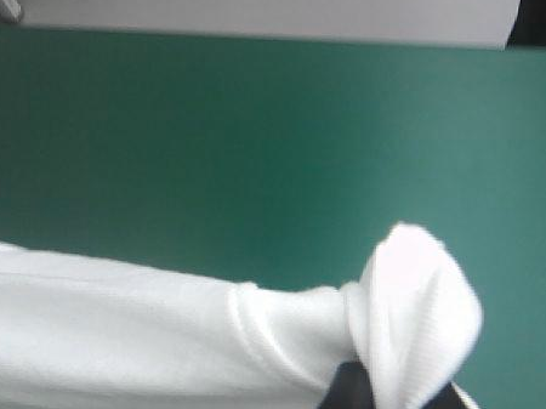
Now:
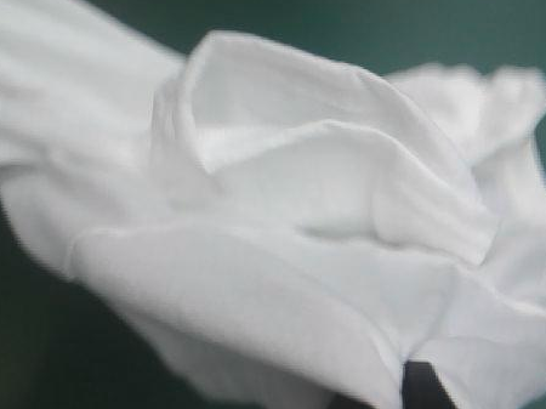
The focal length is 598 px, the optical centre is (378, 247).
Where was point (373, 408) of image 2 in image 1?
on the gripper
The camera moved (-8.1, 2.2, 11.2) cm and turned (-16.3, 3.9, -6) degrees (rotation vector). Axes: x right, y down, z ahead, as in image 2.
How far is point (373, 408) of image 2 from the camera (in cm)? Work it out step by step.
In image 1: it moves with the camera, so can't triangulate
Depth by eye ~ 9.9 cm
